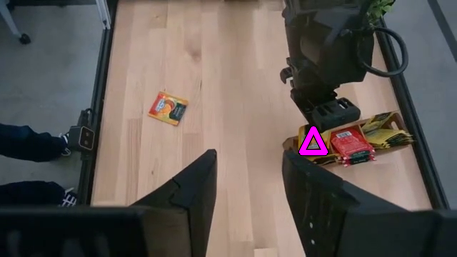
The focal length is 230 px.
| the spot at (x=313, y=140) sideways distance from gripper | 158 millimeters to the right. |
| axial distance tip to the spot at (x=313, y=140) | 328 millimeters. |
